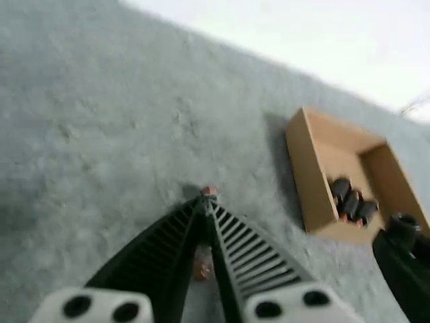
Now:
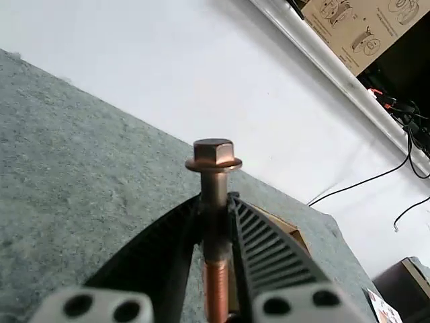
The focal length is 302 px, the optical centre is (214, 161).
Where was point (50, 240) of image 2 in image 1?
[124, 166]
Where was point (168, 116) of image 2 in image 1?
[230, 25]
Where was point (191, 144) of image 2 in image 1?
[258, 55]
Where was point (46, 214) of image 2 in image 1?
[117, 142]
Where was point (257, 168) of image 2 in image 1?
[338, 75]
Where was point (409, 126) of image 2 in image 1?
out of view
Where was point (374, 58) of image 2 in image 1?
out of view
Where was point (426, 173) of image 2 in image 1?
out of view
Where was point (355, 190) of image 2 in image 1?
out of view
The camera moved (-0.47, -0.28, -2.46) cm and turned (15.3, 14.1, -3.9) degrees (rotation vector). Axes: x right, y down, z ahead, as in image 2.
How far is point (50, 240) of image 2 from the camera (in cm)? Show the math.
In image 1: (124, 166)
Lens distortion: small
Corrected for the turn = (124, 166) rotated by (-15.3, -14.1, 3.9) degrees = (25, 245)
Disparity in x = 25 - 50 = -25 px
Pixels from centre = 25 - 214 = -189 px
Depth = (focal length × move right - pixels from centre × move ahead) / disparity = (302 × (-0.47) - (-189) × (-2.46)) / (-25) = (-141.94 - 464.94) / (-25) = -606.88 / (-25) = 24.3 cm
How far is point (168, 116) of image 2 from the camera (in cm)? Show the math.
In image 1: (230, 25)
Lens distortion: small
Corrected for the turn = (230, 25) rotated by (-15.3, -14.1, 3.9) degrees = (162, 111)
Disparity in x = 162 - 168 = -6 px, too small to triangulate
Depth ≈ 49.6 cm
